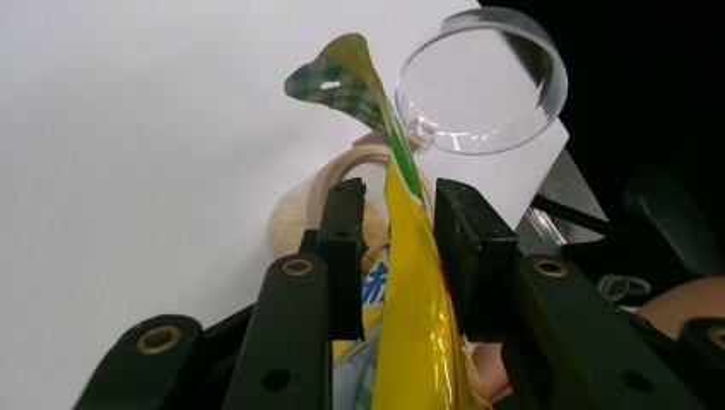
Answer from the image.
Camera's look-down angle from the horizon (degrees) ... 58
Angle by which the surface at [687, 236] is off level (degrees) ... 6
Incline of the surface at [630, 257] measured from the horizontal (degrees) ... 67
